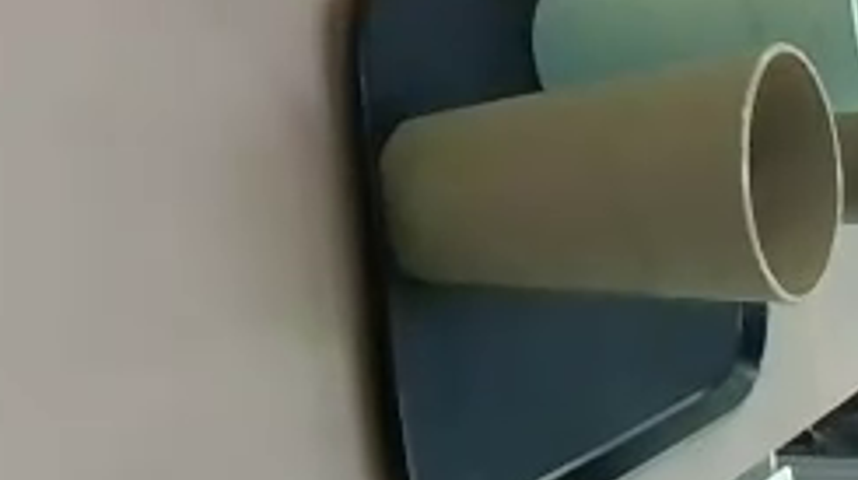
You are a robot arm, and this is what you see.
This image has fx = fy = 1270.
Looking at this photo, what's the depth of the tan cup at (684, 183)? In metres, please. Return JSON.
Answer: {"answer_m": 0.392}
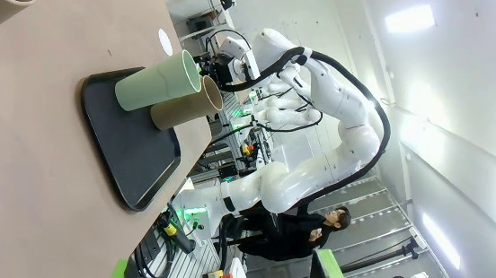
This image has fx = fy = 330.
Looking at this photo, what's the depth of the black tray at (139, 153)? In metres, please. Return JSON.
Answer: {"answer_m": 0.662}
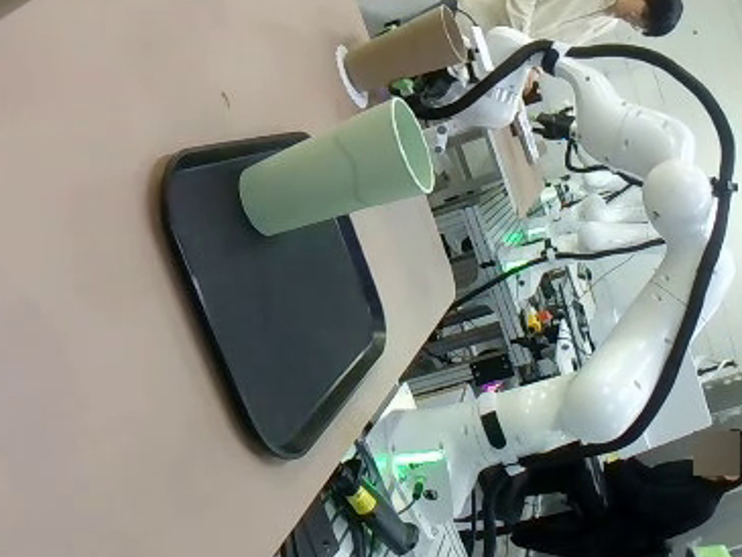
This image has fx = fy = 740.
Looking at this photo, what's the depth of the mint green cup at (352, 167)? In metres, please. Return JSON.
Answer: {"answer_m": 0.590}
